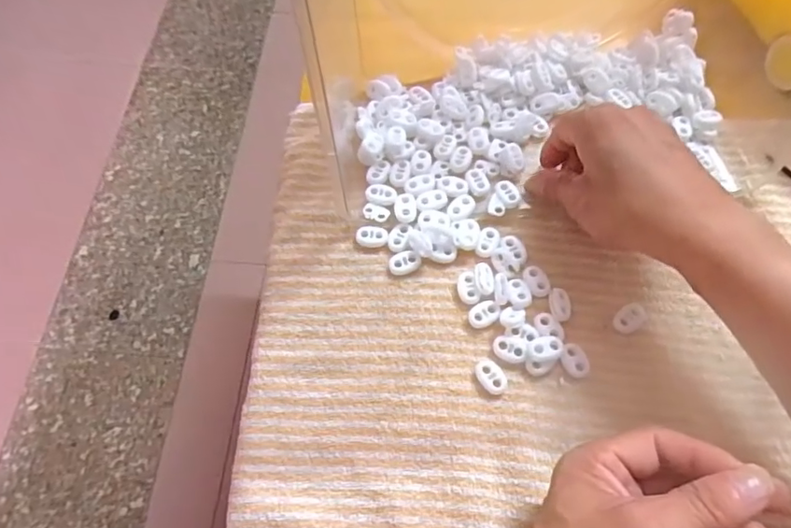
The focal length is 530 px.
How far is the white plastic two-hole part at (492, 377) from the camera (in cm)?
33.0
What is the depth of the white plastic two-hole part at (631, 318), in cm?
34.4
